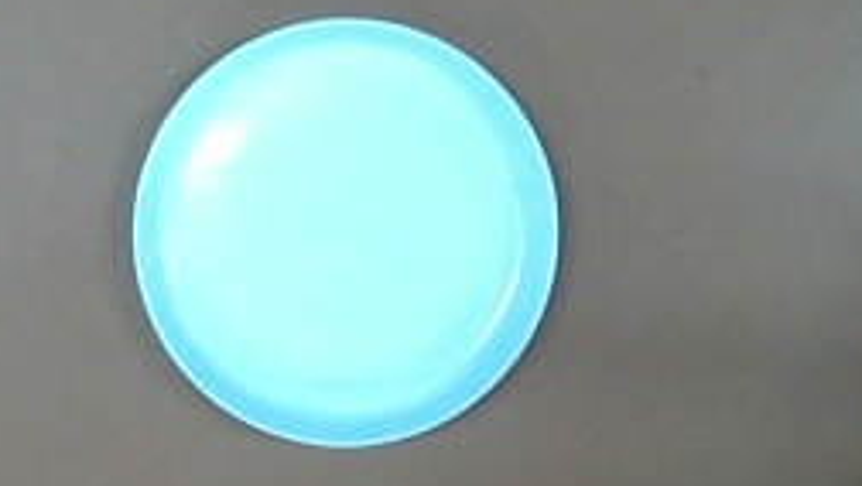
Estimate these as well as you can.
**Hey, how wide's the light blue plate in centimetres? A rough figure will do.**
roughly 18 centimetres

**How far from the camera would you say the light blue plate is in centimetres? A rough figure will do.**
roughly 59 centimetres

